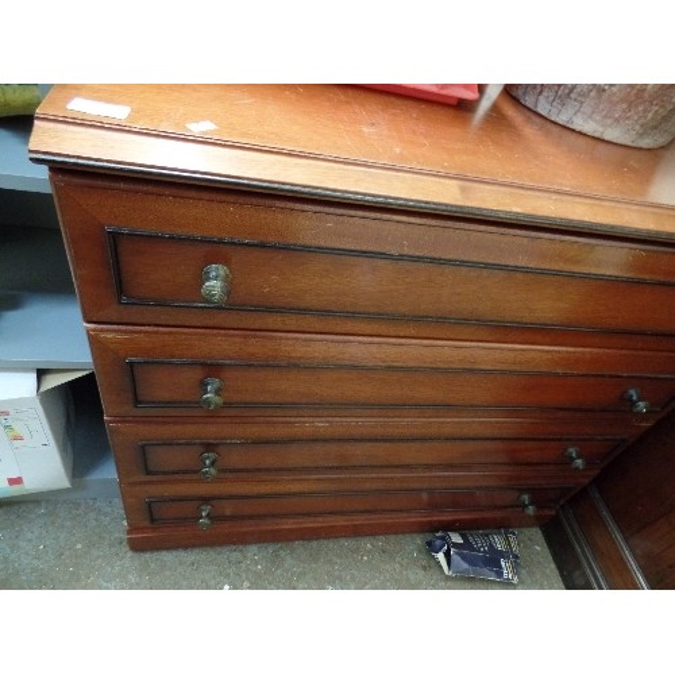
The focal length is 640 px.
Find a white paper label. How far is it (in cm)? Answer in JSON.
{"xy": [99, 108], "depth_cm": 62.0}
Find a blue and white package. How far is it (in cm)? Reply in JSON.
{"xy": [478, 554], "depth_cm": 122.4}
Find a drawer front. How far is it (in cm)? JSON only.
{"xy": [355, 446], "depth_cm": 94.1}
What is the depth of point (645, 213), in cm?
71.8
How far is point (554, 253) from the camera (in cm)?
72.7
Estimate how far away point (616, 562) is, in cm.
117.8
